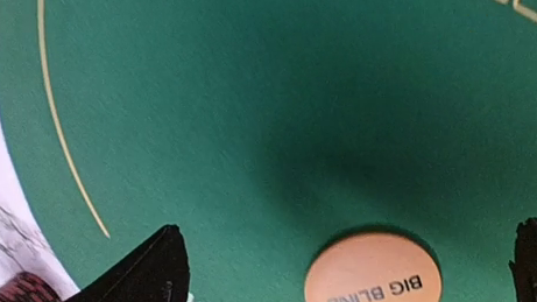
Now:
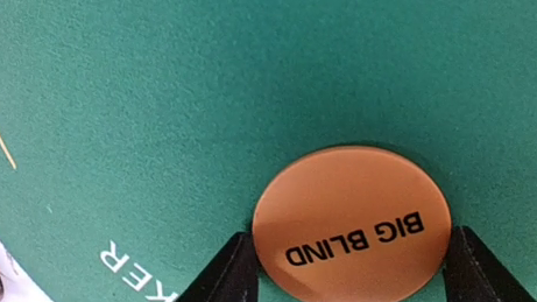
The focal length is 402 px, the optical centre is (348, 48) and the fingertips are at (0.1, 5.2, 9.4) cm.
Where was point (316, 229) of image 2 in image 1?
[347, 286]
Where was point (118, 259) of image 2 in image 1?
out of view
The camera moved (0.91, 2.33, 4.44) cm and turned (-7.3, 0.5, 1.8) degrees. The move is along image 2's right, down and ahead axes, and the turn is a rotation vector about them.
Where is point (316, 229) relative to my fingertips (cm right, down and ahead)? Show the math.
Same point in image 1: (347, 286)
Lens distortion: too large to triangulate
Depth: about 8.9 cm
Right of the camera: about -0.8 cm
Down from the camera: about 4.3 cm
Offset = (right, down, depth) - fingertips = (-0.8, 4.3, 8.9) - (0.1, 5.2, 9.4) = (-0.9, -0.9, -0.5) cm
Would closing now pinch that exact spot? maybe
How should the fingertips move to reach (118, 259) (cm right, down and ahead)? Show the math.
Same point in image 1: out of view, so can't triangulate
Depth: about 9.5 cm
Right of the camera: about -6.8 cm
Down from the camera: about 6.3 cm
Offset = (right, down, depth) - fingertips = (-6.8, 6.3, 9.5) - (0.1, 5.2, 9.4) = (-6.9, 1.1, 0.1) cm
Would closing now pinch that exact spot? no
